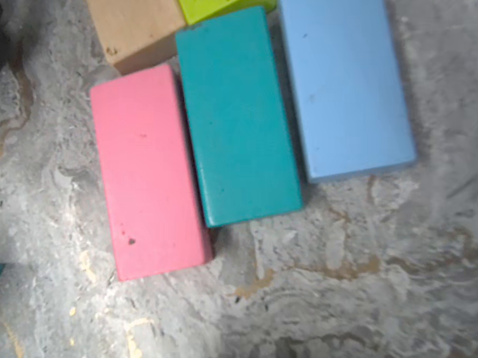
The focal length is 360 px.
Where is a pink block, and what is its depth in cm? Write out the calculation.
Position in the image: (159, 236)
Edge pixels: (125, 76), (166, 271)
Apparent size = √((166 - 125)² + (271 - 76)²) = 199 px
Physical size ≈ 5.9 cm
Distance = focal length · physical size / apparent size = 360 · 5.9 / 199 = 10.7 cm
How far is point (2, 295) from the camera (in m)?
0.13
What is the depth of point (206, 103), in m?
0.11
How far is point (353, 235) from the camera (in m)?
0.11
